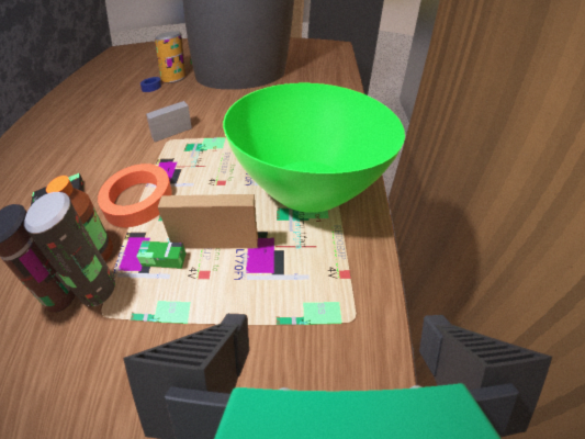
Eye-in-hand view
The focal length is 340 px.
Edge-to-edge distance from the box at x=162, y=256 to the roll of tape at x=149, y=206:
5 cm
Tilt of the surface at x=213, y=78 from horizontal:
83 deg
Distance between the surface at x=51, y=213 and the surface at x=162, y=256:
14 cm
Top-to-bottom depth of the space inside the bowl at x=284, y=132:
11 cm
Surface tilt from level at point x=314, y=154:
53 deg
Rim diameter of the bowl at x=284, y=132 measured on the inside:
22 cm
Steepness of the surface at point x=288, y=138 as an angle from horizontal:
57 deg
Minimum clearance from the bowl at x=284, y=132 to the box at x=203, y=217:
2 cm
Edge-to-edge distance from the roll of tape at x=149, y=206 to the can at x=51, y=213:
7 cm
